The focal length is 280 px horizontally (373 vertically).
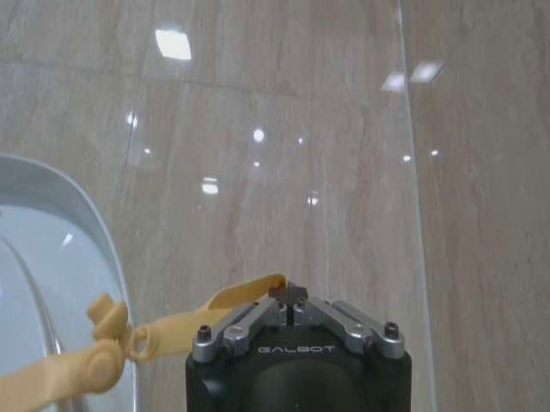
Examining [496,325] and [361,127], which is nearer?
[496,325]

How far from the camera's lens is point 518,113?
0.282 m

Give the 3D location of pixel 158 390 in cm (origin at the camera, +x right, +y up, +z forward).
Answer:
(-14.7, -16.9, 34.4)

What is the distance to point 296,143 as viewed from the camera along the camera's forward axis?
1.496 ft

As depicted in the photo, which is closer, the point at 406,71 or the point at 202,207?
the point at 202,207

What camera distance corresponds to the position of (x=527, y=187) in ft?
0.879

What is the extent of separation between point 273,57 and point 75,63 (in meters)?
0.334

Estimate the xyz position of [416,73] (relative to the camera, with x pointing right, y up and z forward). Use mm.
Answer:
(248, 181, 486)

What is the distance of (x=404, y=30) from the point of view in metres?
0.534

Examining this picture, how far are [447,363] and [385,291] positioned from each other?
0.102 metres

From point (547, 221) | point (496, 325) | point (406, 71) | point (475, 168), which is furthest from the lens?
point (406, 71)

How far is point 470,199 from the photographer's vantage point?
34.2 centimetres

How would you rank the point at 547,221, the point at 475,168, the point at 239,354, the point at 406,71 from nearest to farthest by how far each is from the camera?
the point at 239,354 → the point at 547,221 → the point at 475,168 → the point at 406,71

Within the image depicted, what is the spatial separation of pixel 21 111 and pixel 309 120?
0.456 metres

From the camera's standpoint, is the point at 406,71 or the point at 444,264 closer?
the point at 444,264

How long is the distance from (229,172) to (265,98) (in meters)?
0.120

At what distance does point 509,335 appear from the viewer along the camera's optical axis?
27.7 cm

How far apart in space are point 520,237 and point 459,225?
8.8cm

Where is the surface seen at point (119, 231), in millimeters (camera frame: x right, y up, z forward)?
(-224, -23, 394)

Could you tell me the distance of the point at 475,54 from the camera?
1.143ft

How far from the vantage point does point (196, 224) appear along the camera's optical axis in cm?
40.7

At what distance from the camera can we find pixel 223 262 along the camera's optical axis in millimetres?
393

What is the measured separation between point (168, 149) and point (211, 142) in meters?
0.068
